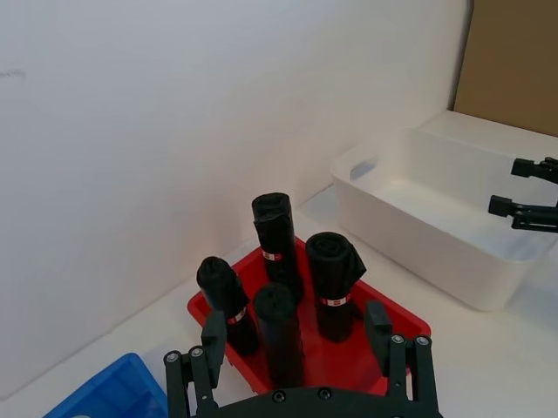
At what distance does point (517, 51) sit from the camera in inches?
26.97

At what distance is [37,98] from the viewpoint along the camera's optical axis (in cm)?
32.9

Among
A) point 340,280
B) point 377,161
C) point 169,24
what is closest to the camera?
point 340,280

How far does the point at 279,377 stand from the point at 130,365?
17.3 centimetres

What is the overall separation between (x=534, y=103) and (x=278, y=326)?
0.74m

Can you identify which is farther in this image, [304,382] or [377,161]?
[377,161]

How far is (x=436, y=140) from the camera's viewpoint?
1.857 feet

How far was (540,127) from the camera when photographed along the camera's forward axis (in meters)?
0.72

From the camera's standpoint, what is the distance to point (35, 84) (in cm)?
32.3

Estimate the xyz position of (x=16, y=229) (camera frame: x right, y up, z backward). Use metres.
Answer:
(-0.282, -0.027, -0.362)

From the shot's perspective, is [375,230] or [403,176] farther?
[403,176]

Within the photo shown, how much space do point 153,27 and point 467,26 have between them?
700mm

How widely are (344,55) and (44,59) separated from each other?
42.2 cm

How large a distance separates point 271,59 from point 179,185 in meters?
0.22

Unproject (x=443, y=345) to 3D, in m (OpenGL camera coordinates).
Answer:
(0.197, -0.172, -0.413)

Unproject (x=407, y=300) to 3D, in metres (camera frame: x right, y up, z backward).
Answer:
(0.173, -0.131, -0.466)

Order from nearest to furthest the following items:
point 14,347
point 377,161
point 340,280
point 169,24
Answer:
point 340,280 → point 169,24 → point 14,347 → point 377,161

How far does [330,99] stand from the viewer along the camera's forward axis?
0.58 metres

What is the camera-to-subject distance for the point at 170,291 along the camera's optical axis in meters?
0.54

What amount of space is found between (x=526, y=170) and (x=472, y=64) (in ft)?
1.65

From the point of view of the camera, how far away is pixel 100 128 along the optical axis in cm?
37.6

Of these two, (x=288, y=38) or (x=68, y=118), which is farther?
(x=288, y=38)

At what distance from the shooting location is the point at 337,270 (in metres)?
0.34
